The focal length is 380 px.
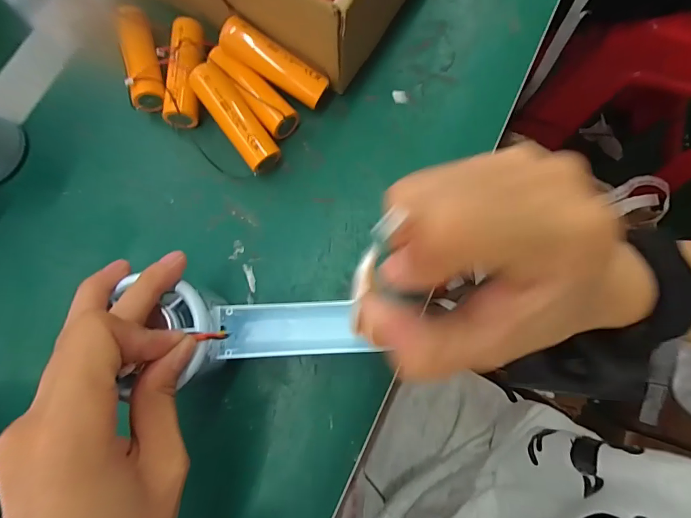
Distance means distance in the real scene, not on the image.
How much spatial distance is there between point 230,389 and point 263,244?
0.287ft

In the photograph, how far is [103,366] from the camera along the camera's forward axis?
0.132m

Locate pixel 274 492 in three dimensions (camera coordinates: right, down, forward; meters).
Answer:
(-0.039, 0.127, 0.218)

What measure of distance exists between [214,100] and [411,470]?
37.1 centimetres

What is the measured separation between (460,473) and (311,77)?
1.137 feet

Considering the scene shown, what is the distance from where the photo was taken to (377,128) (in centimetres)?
25.7

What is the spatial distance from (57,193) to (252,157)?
0.439ft

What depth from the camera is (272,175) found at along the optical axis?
25.1cm

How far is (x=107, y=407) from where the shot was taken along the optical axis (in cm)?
13.2

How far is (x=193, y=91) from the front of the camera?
0.239 metres

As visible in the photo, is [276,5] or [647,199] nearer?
[276,5]

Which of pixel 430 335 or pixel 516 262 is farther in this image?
pixel 430 335

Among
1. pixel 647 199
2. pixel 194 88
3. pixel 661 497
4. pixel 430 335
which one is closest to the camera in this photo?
pixel 430 335

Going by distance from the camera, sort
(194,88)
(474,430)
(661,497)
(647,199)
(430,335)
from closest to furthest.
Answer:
(430,335) < (661,497) < (194,88) < (474,430) < (647,199)

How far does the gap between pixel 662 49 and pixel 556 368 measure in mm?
583

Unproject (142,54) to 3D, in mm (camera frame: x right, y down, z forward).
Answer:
(-135, -137, 247)

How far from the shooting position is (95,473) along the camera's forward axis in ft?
0.405

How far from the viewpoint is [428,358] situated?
11.8 cm

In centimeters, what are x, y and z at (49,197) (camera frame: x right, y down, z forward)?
(-19.4, -4.1, 24.9)

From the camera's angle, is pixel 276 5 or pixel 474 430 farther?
pixel 474 430

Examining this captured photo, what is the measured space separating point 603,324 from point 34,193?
0.330 m

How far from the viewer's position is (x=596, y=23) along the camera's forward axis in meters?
0.530

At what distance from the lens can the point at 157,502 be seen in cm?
14.1
